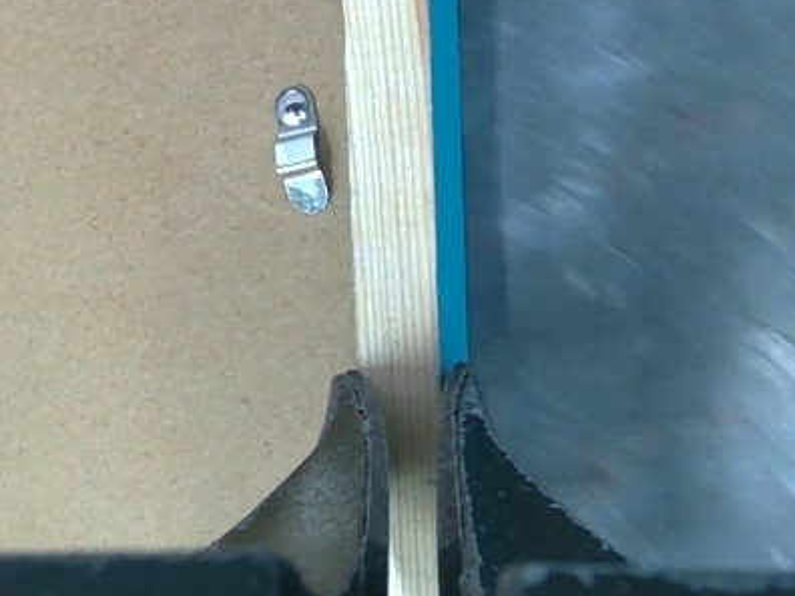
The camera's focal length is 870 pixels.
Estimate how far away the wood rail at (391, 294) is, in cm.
15.7
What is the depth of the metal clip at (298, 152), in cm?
16.4
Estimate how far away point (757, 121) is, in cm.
14.4
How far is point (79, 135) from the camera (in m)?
0.18
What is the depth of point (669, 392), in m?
0.15
